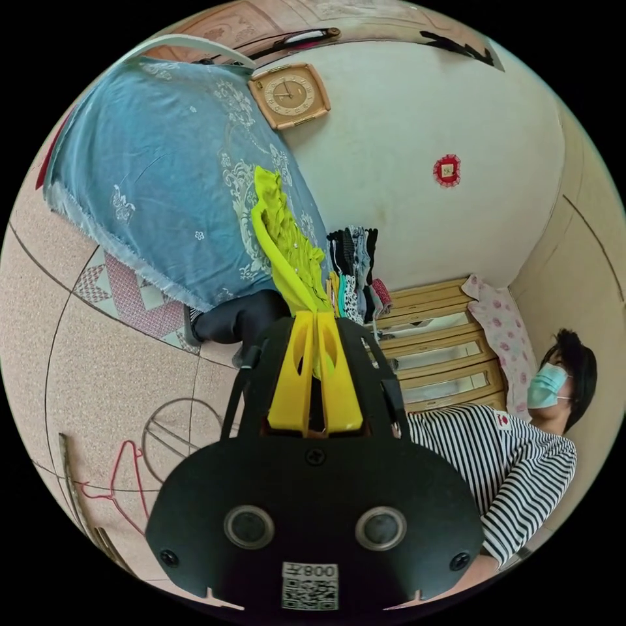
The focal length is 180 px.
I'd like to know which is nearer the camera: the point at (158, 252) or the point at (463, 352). The point at (158, 252).
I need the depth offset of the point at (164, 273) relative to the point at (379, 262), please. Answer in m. -1.63 m.
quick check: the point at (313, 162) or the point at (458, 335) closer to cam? The point at (313, 162).
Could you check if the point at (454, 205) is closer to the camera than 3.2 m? Yes.
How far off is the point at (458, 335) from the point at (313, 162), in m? 2.54 m.
